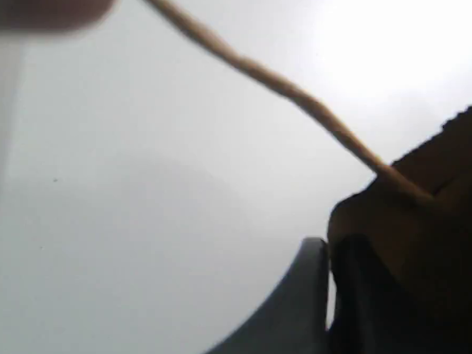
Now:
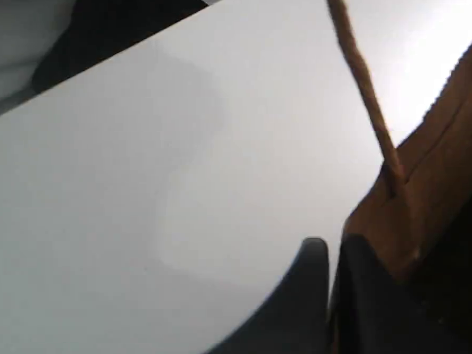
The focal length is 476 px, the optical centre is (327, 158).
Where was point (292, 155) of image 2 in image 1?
[266, 52]
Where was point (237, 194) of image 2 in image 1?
[193, 92]
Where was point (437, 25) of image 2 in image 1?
out of view
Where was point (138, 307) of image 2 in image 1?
[52, 222]
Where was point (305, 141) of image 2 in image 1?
[282, 36]
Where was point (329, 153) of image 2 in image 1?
[311, 56]
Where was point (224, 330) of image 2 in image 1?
[167, 259]
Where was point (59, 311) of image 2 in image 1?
out of view
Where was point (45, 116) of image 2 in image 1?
out of view
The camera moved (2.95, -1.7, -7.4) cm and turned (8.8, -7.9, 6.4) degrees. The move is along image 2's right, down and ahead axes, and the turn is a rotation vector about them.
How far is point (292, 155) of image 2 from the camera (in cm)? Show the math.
In image 1: (266, 52)
Lens distortion: small
Corrected for the turn = (266, 52) rotated by (-8.8, 7.9, -6.4) degrees = (325, 131)
Parallax in x = 325 − 292 = 33 px
Pixels from centre = 325 − 327 = -2 px
Depth = (focal length × move right − pixels from centre × move ahead) ÷ parallax = (476 × 2.95 − (-2) × (-7.4)) ÷ 33 = (1404.2 − 14.8) ÷ 33 = 1389.4 ÷ 33 = 42.1 cm
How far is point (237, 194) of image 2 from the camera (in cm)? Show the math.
In image 1: (193, 92)
Lens distortion: small
Corrected for the turn = (193, 92) rotated by (-8.8, 7.9, -6.4) degrees = (260, 177)
Parallax in x = 260 − 237 = 23 px
Pixels from centre = 260 − 327 = -67 px
Depth = (focal length × move right − pixels from centre × move ahead) ÷ parallax = (476 × 2.95 − (-67) × (-7.4)) ÷ 23 = (1404.2 − 495.8) ÷ 23 = 908.4 ÷ 23 = 39.5 cm
